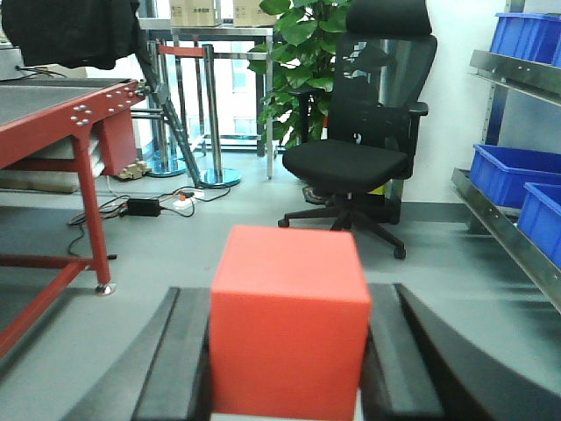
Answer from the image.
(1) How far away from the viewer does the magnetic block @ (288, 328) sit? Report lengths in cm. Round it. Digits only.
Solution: 9
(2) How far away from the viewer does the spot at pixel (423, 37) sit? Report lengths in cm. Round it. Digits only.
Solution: 200
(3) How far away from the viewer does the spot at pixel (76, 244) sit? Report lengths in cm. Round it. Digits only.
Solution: 217
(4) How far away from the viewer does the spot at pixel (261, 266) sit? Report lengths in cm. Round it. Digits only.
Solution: 9
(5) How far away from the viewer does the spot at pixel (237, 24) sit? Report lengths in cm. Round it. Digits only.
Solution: 265
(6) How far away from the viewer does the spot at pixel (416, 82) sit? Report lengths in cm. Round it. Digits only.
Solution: 202
